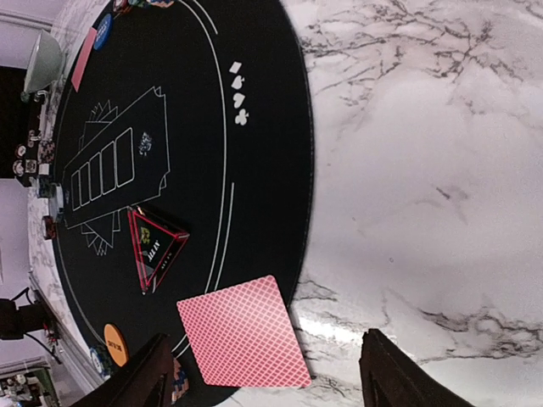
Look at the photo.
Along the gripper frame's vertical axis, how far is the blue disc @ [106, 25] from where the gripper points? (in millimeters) You'd move 159 millimeters up.
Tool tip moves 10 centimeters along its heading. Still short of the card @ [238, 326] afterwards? no
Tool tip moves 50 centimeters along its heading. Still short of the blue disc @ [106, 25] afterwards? no
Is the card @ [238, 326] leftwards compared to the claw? yes
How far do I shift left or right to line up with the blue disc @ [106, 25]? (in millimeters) For the blue disc @ [106, 25]: 190 millimeters left.
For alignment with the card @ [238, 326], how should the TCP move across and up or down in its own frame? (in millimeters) Shift 16 millimeters left and 46 millimeters down.
